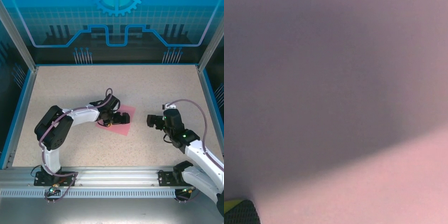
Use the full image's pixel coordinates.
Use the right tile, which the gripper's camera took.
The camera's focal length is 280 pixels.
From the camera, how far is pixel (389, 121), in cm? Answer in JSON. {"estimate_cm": 11.0}
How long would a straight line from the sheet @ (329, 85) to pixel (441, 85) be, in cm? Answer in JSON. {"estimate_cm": 5.0}
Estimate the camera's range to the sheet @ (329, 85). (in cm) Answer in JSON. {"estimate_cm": 9.8}
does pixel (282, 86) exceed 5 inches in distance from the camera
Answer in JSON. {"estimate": false}
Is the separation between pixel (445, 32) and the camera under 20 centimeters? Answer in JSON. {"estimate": true}
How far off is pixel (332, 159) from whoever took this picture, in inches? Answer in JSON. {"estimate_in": 4.1}
